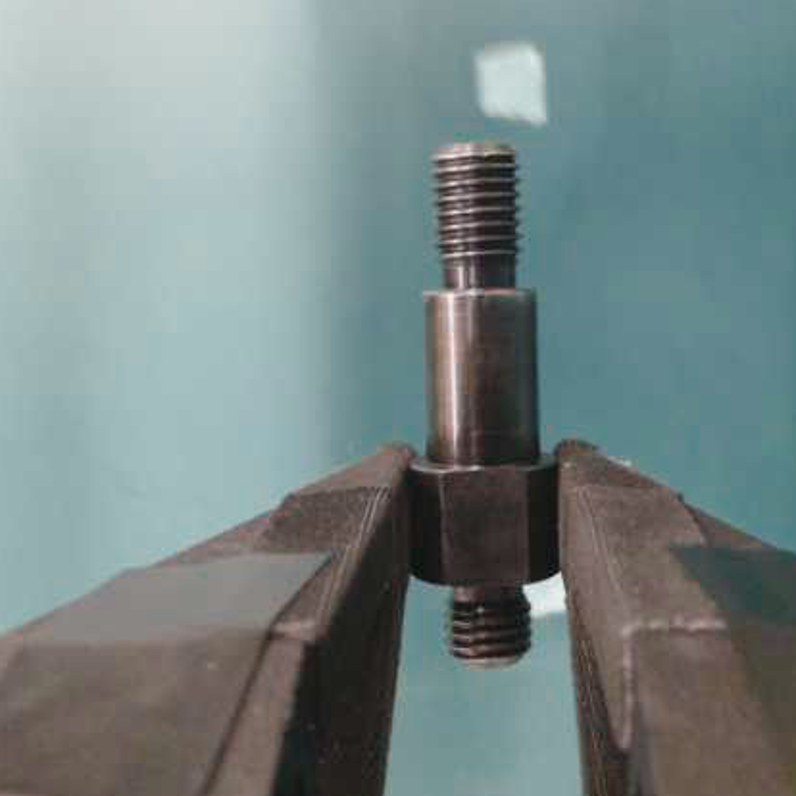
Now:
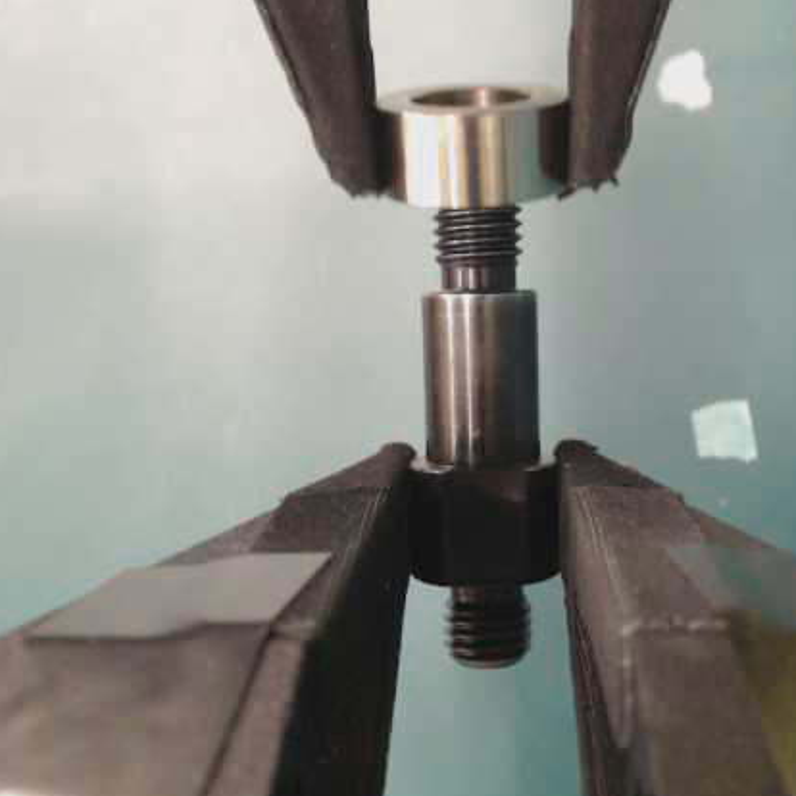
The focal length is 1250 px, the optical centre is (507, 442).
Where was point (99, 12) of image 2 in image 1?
out of view
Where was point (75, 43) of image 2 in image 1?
out of view
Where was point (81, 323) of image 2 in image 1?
out of view
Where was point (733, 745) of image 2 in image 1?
on the gripper
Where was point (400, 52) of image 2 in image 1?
out of view
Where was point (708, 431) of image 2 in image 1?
[499, 105]
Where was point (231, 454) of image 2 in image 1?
out of view
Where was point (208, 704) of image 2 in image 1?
on the gripper
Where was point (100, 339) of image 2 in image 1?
out of view
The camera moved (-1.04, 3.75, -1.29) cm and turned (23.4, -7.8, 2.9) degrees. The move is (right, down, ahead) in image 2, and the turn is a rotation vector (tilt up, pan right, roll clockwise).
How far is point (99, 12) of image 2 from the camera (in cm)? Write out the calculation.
In image 1: out of view, so can't triangulate
Estimated depth: about 33.4 cm
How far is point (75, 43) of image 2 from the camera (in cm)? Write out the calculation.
In image 1: out of view, so can't triangulate
Estimated depth: about 33.1 cm
